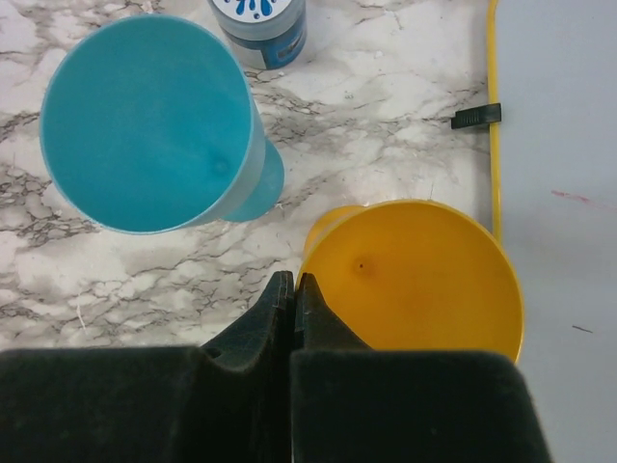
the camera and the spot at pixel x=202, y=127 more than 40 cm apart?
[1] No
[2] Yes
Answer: [1]
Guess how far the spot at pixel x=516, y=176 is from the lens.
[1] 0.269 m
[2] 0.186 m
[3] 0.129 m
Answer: [1]
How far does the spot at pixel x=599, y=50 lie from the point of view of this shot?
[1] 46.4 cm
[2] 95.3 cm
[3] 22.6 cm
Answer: [3]
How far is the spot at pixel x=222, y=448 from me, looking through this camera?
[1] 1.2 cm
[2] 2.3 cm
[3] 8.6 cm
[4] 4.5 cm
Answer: [4]
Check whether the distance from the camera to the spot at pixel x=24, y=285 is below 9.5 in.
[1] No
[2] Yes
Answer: [1]
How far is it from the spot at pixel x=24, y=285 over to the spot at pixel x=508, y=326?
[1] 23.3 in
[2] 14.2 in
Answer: [2]
